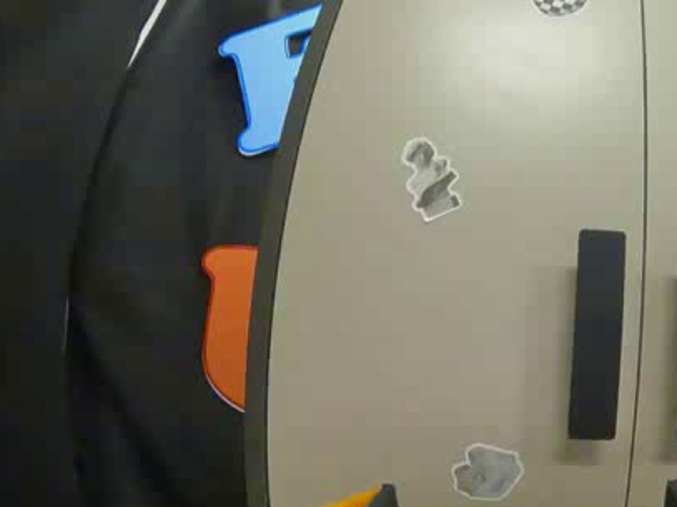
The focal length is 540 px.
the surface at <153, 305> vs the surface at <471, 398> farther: the surface at <153, 305>
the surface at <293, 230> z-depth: 35.5 cm
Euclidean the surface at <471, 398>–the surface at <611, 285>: 11.8 cm
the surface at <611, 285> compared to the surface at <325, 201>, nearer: the surface at <611, 285>
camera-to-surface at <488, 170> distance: 33.2 cm
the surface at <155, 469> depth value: 74.8 cm
